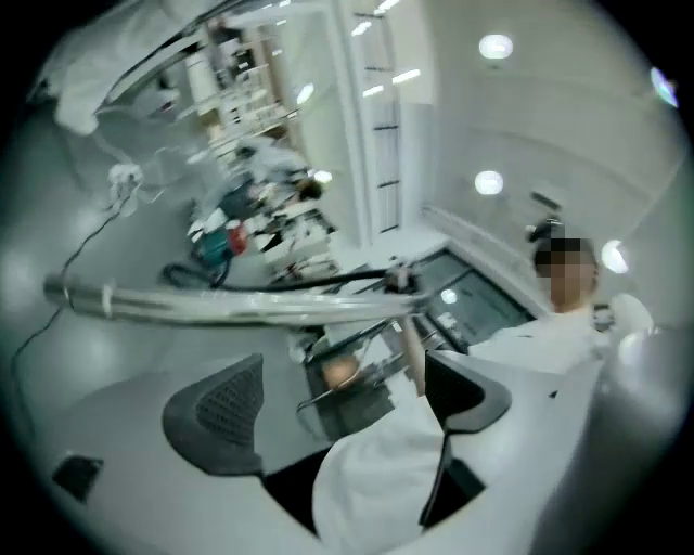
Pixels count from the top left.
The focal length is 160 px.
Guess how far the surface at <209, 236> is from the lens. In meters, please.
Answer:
1.214
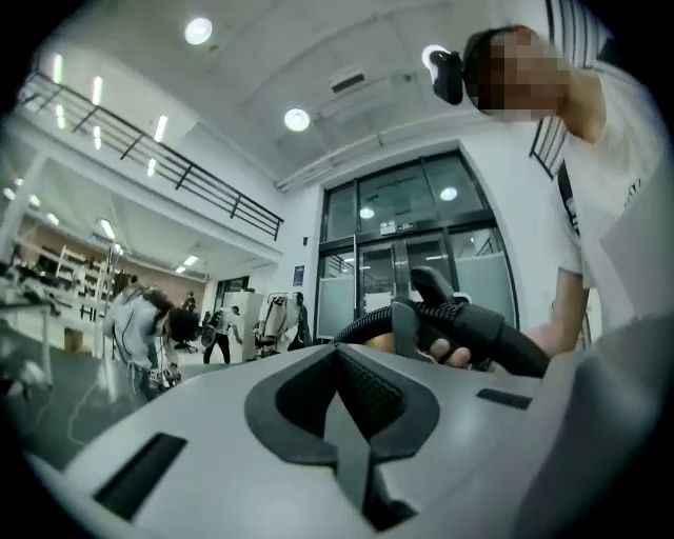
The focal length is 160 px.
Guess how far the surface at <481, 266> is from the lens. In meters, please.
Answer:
2.088
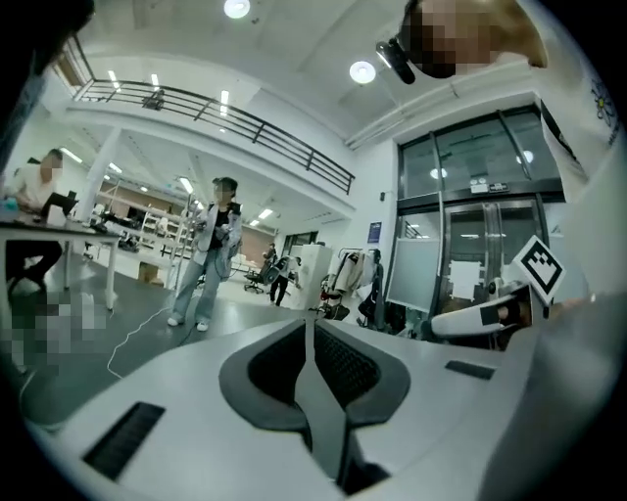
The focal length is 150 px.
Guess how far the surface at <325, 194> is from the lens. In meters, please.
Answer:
3.363
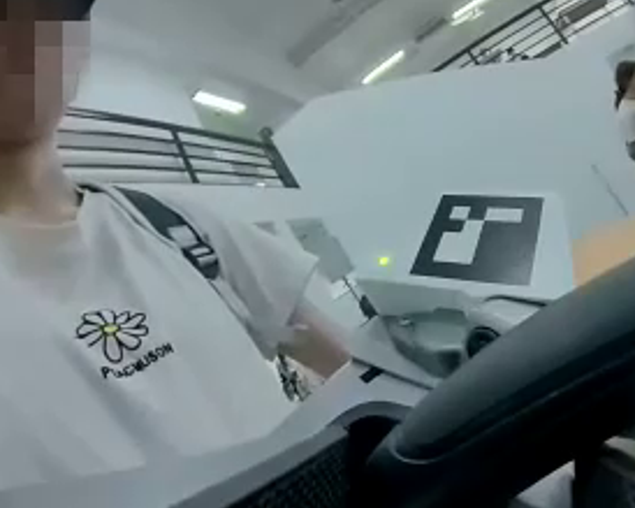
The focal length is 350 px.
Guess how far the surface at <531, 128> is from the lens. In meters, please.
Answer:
3.413
